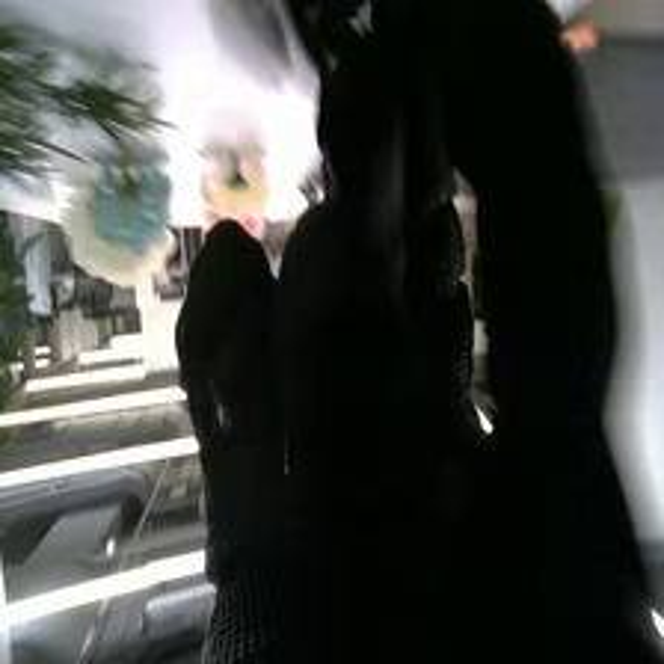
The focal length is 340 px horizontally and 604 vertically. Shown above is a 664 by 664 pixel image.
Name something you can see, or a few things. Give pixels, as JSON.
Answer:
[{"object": "green sprig", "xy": [66, 111]}, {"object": "yellowish flower", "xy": [235, 182]}, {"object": "blue flower", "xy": [131, 206]}]

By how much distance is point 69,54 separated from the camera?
5.09 inches

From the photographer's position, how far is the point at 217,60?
0.146 meters

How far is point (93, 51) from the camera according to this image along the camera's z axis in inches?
5.10
